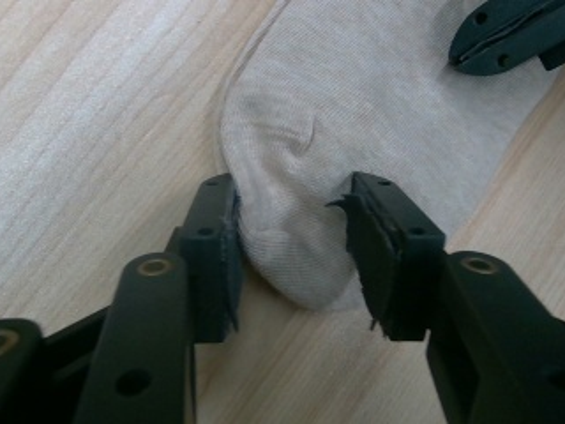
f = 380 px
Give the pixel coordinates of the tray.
I can't find the tray in this picture.

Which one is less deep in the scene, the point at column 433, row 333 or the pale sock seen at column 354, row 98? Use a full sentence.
Of the point at column 433, row 333 and the pale sock seen at column 354, row 98, the one in front from the camera's view is the point at column 433, row 333.

